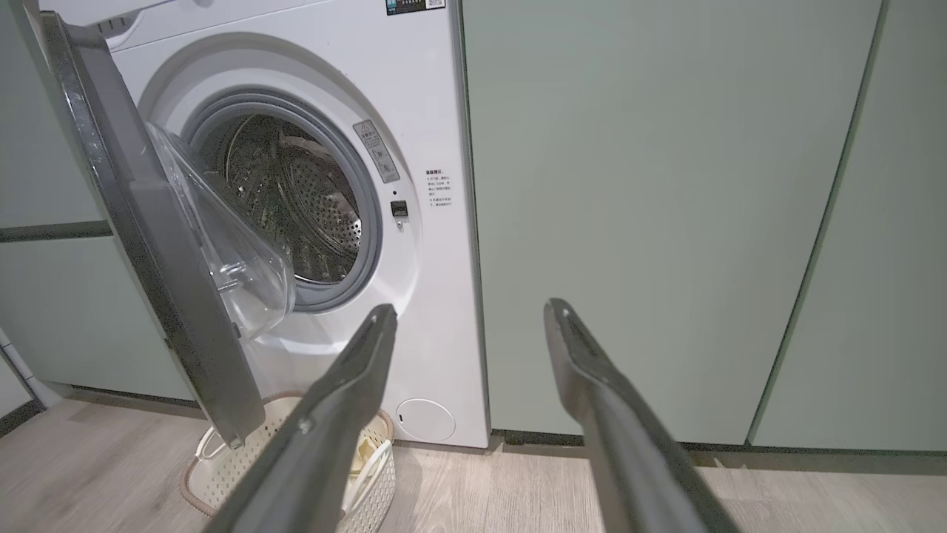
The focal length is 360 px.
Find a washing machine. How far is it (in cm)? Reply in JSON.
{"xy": [297, 93], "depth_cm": 45.5}
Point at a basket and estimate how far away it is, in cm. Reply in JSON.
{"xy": [215, 471], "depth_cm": 56.0}
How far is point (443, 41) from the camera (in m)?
0.392
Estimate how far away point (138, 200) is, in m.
0.229
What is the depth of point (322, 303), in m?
0.601
